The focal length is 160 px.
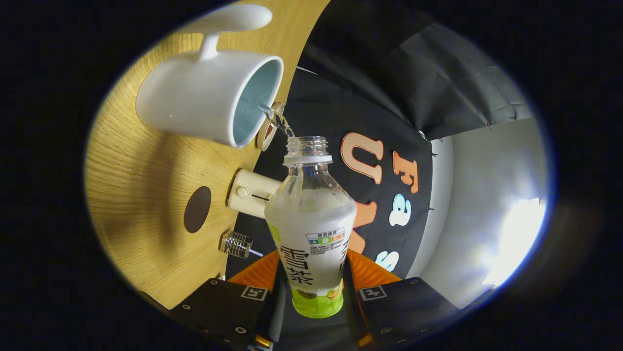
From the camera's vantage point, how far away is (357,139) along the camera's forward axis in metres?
0.85

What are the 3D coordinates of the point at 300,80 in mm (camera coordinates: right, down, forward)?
(-95, -712, 787)

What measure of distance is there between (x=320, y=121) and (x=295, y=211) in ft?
2.67

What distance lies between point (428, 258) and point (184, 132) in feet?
8.75

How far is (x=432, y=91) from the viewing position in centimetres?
69.9

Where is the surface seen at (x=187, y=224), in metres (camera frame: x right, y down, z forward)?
(-0.193, 0.073, 0.174)

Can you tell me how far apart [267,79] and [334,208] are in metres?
0.11

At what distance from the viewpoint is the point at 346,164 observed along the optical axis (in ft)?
2.60

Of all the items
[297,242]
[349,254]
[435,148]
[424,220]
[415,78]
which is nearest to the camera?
[297,242]

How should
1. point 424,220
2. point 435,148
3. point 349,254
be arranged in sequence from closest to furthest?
1. point 349,254
2. point 424,220
3. point 435,148

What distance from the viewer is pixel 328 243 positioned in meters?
0.09

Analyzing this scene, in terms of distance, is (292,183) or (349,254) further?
(349,254)

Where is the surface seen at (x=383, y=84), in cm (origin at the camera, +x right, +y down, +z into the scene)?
(43.4, -71.8, 77.8)

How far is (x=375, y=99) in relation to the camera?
3.026 ft

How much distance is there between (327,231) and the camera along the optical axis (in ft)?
0.27

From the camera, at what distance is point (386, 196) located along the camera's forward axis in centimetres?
86.3

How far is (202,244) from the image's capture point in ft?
0.81

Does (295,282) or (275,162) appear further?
(275,162)

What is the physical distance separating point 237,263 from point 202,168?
589mm

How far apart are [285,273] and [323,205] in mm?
81

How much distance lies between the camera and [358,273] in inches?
3.61

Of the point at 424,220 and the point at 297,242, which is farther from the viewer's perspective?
the point at 424,220

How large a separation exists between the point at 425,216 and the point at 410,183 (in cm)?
40.7
